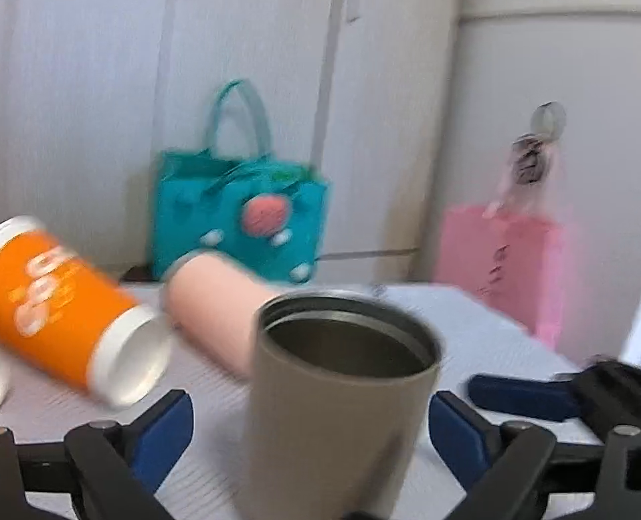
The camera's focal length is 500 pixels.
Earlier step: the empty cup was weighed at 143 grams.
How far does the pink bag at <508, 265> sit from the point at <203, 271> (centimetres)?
around 76.0 cm
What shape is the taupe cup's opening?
Round
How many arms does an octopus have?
An octopus has eight arms.
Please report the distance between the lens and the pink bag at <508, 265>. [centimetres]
around 95.7 cm
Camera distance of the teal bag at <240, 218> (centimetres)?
around 81.1 cm
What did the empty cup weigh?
143 grams
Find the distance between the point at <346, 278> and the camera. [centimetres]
around 124.1 cm
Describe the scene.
An upright taupe cup stands between dark gripper fingers on a white-covered table, with an orange and white cup and a peach cylindrical item lying on their sides nearby. A teal bag with a pink round decoration sits behind them. A pink bag hangs on the right against a pale background.
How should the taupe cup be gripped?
Firmly around its sides, kept upright
